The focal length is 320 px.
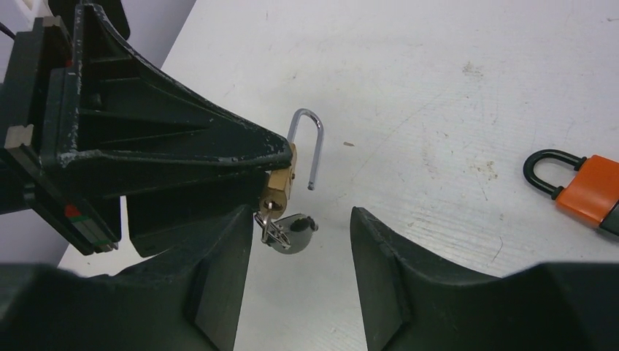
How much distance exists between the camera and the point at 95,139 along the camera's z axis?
4.65 inches

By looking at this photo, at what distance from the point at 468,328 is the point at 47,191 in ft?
0.442

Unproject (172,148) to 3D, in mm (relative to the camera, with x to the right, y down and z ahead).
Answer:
(-54, -11, 127)

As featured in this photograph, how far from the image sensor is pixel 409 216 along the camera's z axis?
0.877 ft

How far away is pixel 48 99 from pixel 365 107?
0.869 ft

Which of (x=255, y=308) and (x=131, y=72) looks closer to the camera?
(x=131, y=72)

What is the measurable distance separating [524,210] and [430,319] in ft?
0.737

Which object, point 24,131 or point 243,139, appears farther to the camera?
point 243,139

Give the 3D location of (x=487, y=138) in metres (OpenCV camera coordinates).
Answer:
(0.149, -0.030, 0.259)

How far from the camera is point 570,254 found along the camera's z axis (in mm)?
211

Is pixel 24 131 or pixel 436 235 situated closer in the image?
pixel 24 131

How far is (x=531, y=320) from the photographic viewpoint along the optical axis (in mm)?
35

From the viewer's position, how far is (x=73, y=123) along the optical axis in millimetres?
105

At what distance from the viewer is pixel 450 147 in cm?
27.1

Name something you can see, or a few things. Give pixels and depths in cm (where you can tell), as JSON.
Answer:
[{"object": "padlock", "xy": [279, 189], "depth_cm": 13.4}, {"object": "key", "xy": [292, 230]}]

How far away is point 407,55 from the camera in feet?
1.055

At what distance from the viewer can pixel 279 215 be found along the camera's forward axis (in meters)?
0.141

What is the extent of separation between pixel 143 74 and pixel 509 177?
25.5 centimetres
